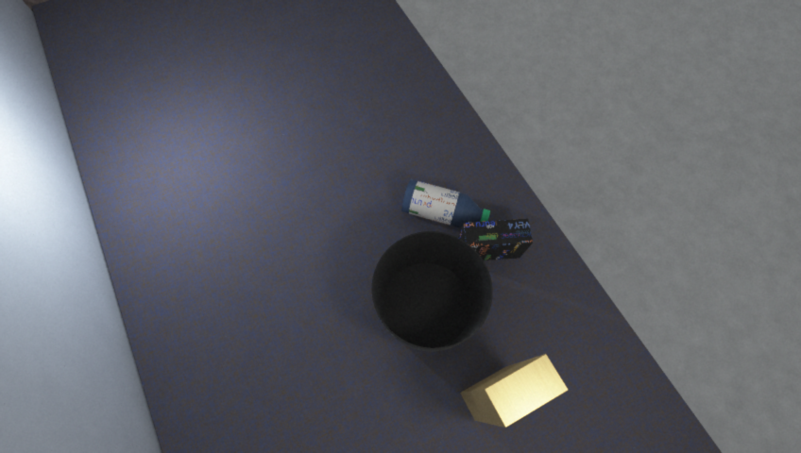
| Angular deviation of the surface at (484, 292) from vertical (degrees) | 5 degrees |
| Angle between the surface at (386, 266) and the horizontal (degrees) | 85 degrees |
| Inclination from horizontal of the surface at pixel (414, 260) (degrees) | 81 degrees |
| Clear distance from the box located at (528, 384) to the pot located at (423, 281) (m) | 0.07m |
